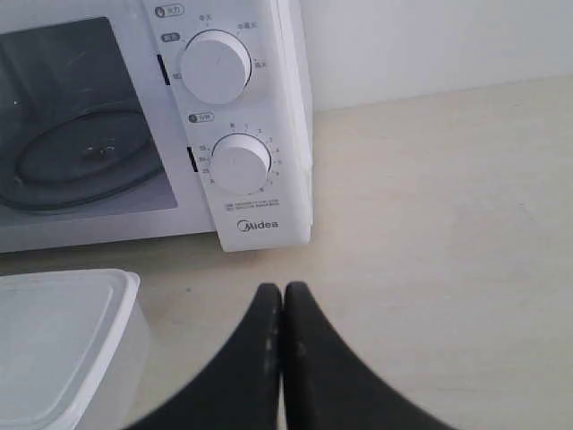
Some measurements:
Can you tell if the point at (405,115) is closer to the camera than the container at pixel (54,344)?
No
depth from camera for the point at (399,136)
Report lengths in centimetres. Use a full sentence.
The z-distance from the camera to the point at (399,136) is 56.0 centimetres.
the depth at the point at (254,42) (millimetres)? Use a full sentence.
The distance between the lens and the point at (254,42) is 292 millimetres.
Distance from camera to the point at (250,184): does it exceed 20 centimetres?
Yes
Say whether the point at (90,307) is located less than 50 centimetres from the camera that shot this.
Yes
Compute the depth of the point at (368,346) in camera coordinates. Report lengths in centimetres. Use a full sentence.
The distance between the lens and the point at (368,346) is 31.2 centimetres.
